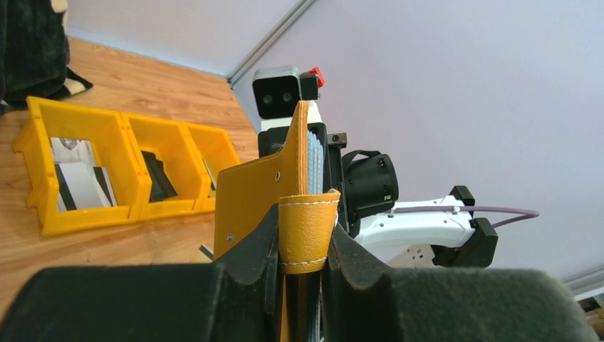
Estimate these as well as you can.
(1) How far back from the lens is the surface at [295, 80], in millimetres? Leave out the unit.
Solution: 268
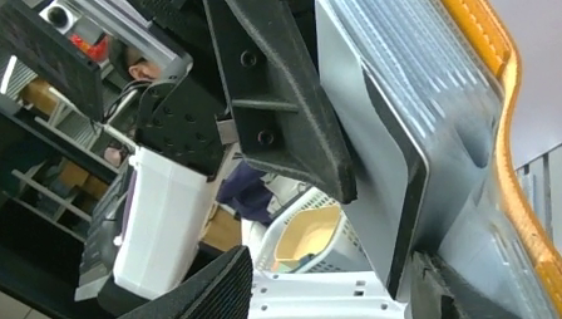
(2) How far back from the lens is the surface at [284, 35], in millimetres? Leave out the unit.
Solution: 168
